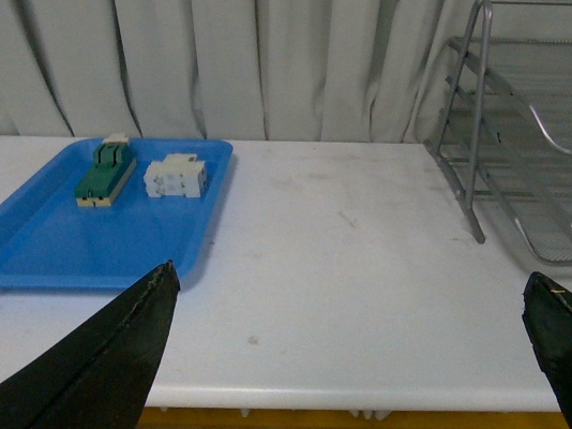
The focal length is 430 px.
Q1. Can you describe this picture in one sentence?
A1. Two black gripper fingers frame a white tabletop holding a blue tray with a green block-like item and a white one, with a grey wire rack on the right and a pale curtain behind.

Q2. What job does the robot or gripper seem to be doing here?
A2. It seems to be moving small items between a tray and a rack, though nothing is being held yet.

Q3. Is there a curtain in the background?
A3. Yes, a pale one.

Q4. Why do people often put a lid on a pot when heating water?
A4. The lid traps heat, so the water boils sooner.

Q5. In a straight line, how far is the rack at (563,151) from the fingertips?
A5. 380 millimeters.

